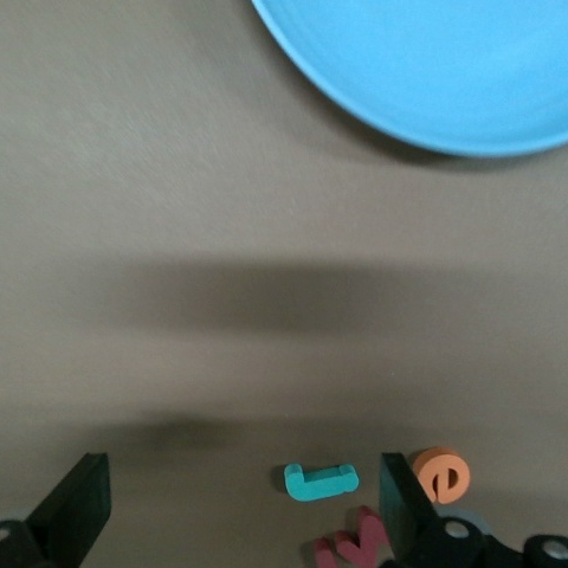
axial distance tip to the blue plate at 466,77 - 0.03 metres.
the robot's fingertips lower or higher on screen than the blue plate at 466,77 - Lower.
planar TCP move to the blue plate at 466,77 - Right by 0.09 metres, up by 0.15 metres.
